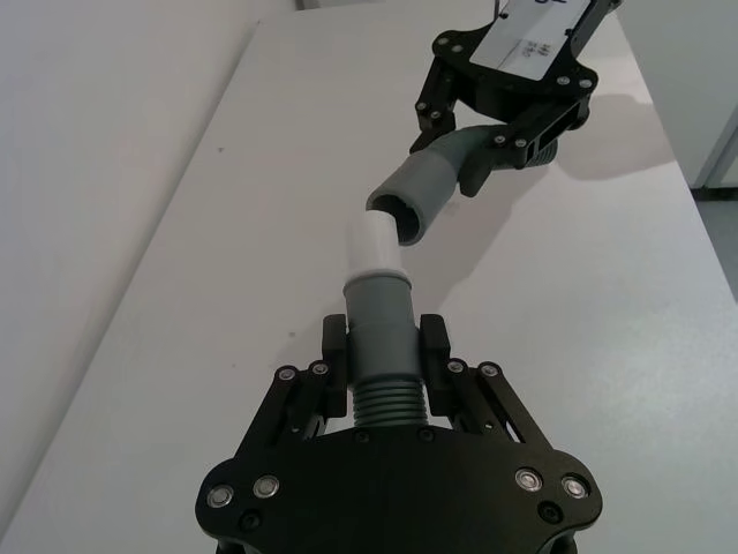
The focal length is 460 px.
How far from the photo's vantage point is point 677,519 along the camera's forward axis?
0.772ft

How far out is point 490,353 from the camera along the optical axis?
0.976 ft

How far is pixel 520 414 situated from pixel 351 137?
38.0 centimetres

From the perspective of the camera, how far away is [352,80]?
516 mm

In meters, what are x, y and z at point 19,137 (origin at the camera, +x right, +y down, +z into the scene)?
(-0.229, -0.093, 0.295)

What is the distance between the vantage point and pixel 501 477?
0.314 ft

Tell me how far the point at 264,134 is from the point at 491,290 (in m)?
0.295

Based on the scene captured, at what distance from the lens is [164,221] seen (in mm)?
420

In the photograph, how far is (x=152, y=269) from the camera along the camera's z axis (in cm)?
38.5

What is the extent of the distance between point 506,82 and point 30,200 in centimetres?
31.1

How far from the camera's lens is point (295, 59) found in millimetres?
559

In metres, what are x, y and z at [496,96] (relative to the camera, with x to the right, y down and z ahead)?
(0.063, -0.089, 0.221)

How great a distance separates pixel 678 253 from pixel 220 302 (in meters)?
0.345

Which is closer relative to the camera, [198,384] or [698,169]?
[198,384]

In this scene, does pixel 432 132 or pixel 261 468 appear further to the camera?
pixel 432 132

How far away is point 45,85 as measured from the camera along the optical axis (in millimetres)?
314

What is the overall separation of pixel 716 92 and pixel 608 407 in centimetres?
101.6

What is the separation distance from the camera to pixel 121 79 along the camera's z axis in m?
0.384

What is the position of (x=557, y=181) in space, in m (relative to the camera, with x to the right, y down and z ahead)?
(0.159, -0.081, 0.379)

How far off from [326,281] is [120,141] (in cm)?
21.8

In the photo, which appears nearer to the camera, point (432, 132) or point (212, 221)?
point (432, 132)

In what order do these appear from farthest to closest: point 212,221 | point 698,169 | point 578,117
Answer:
point 698,169, point 212,221, point 578,117

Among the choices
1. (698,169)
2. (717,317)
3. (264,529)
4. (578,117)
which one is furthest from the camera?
(698,169)
